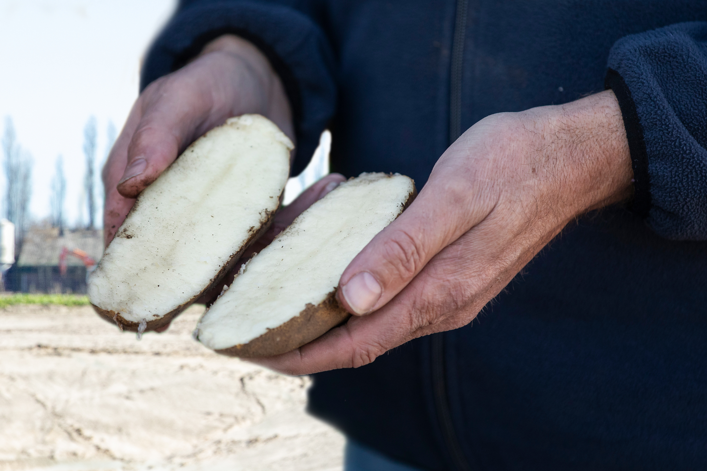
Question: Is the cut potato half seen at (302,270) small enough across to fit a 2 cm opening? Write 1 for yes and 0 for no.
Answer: 0

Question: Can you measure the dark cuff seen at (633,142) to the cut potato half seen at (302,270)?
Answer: 18.4 cm

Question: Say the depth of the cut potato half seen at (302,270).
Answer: 37.2 cm

